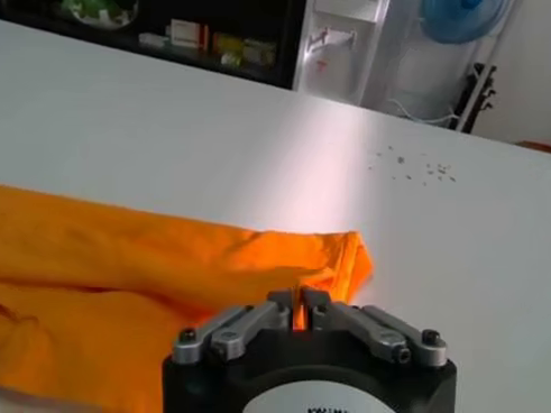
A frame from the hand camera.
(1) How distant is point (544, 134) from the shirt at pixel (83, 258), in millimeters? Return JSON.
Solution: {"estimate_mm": 2085}
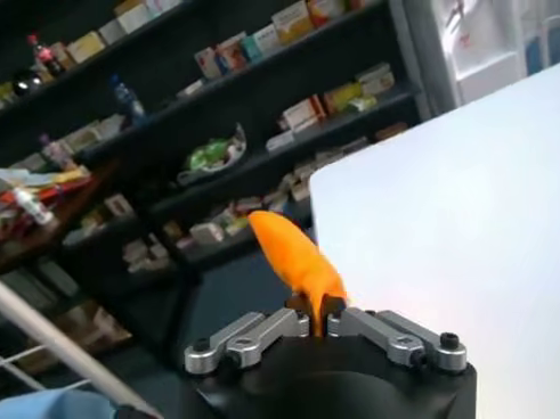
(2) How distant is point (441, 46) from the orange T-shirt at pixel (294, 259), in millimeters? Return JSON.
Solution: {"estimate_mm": 1407}
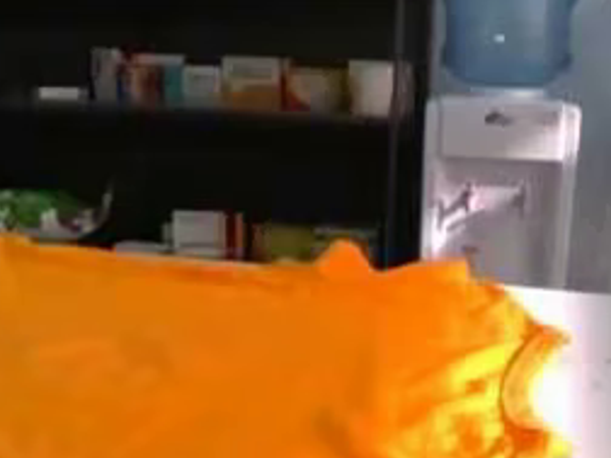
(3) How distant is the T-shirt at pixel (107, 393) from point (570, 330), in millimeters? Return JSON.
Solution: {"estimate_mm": 330}
